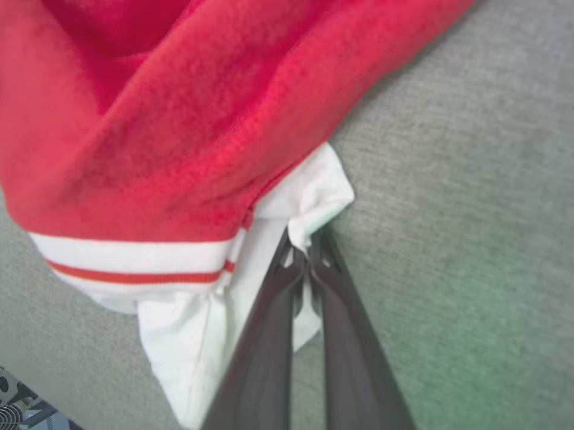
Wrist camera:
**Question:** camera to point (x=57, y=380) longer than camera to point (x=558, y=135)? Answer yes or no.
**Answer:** Yes

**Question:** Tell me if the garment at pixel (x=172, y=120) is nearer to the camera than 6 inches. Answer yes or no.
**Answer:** Yes

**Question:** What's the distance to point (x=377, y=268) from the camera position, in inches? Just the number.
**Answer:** 3.5

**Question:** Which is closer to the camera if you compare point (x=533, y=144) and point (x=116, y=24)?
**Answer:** point (x=533, y=144)

